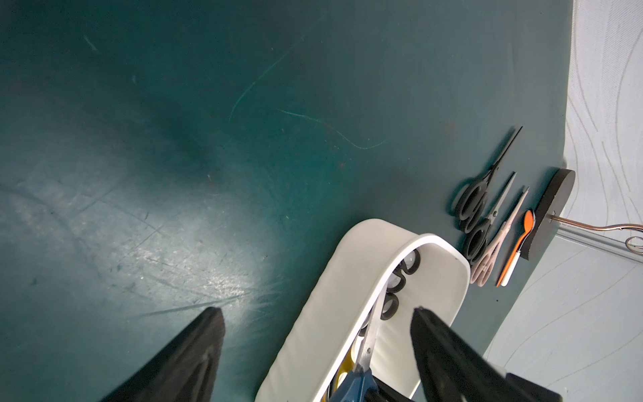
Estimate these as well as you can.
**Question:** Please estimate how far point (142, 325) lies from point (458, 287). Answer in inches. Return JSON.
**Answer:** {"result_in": 11}

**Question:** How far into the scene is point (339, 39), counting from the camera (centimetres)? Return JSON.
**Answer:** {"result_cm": 16}

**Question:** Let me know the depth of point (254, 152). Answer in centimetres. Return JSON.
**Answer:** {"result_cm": 15}

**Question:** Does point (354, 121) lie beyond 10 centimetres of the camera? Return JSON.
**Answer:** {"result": true}

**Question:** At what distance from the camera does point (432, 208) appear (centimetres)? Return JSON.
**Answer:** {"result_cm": 28}

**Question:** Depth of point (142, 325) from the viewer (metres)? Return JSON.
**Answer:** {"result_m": 0.14}

